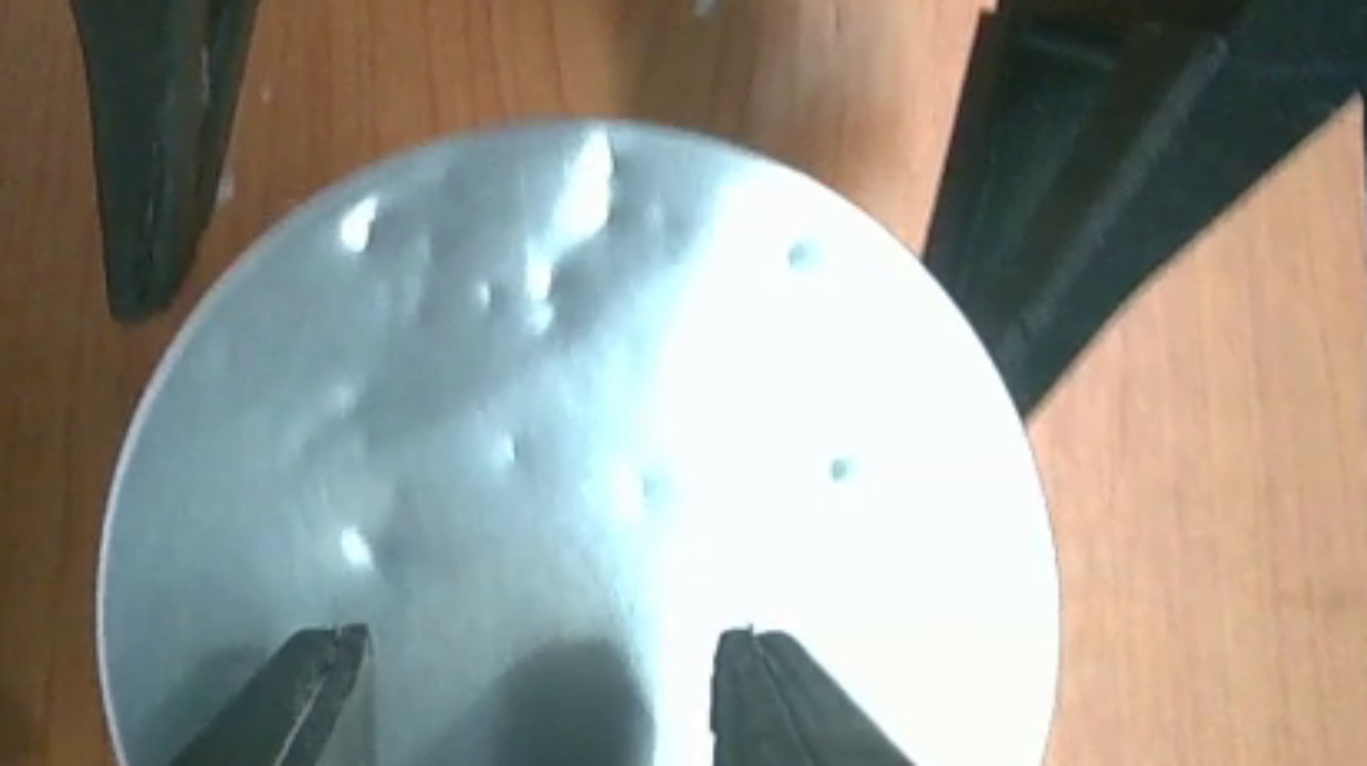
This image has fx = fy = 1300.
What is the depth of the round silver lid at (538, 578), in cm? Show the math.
True size ≈ 8.3 cm
Edge pixels: (101, 578), (1056, 578)
Apparent size = 1056 - 101 = 955 px
Depth = focal length · true size / apparent size = 1300 · 8.3 / 955 = 11.3 cm
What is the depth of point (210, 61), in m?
0.153
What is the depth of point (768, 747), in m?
0.076
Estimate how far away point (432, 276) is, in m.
0.116
